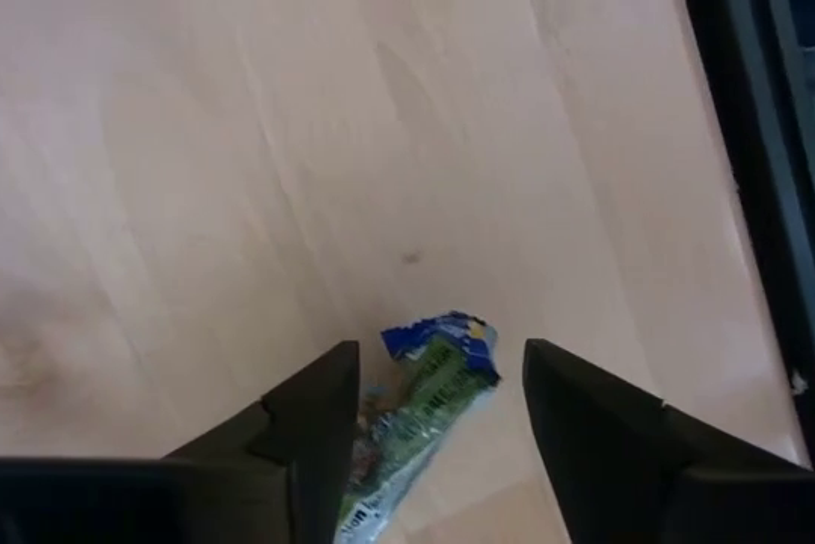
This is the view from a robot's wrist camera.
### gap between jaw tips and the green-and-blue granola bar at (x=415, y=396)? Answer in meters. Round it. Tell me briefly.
Measured at the fingertips, my distance to the green-and-blue granola bar at (x=415, y=396) is 0.01 m.

